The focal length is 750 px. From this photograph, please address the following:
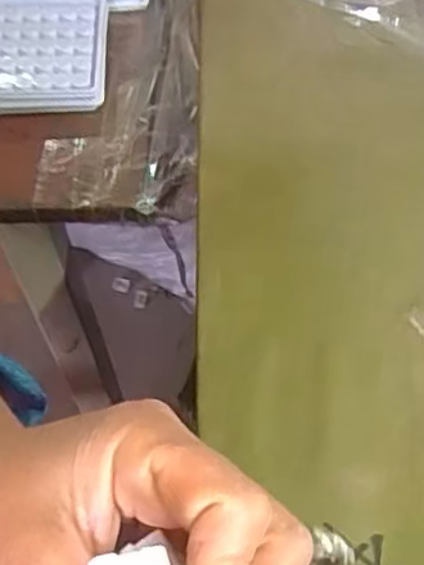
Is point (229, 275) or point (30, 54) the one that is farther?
point (30, 54)

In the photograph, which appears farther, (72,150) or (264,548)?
(72,150)

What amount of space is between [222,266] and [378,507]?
0.14 m

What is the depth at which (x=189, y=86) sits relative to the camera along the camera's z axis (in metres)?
0.48

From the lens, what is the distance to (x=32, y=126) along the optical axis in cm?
47.4

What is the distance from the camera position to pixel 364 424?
1.036 ft

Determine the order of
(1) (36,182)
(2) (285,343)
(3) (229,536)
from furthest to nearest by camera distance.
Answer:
1. (1) (36,182)
2. (2) (285,343)
3. (3) (229,536)

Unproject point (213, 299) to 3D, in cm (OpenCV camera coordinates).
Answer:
(0.1, 0.9, 35.3)

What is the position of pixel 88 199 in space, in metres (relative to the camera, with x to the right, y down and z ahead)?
(-0.071, -0.047, 0.442)

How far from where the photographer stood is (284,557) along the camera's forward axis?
0.641 feet

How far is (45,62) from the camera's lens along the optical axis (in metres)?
0.48

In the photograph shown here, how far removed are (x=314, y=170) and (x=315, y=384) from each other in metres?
0.12

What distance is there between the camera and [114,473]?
20.2 centimetres

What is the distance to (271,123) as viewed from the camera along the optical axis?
40.9 cm

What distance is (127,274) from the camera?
1.23 meters

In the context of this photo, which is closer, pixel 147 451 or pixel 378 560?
pixel 147 451

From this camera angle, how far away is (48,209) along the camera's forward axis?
442 mm

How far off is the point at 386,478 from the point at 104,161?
0.26 meters

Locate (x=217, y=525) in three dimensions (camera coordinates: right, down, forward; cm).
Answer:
(0.2, 6.1, 18.4)

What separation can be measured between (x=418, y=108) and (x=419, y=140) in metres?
0.02

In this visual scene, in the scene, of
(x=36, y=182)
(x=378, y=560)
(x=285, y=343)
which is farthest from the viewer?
(x=36, y=182)

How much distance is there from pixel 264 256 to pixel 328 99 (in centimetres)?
10.9

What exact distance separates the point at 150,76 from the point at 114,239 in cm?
64.9
